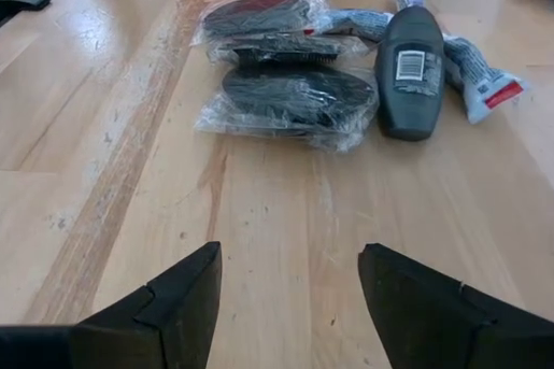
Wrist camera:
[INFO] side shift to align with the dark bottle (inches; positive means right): +3.5
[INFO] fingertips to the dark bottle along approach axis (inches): 5.5
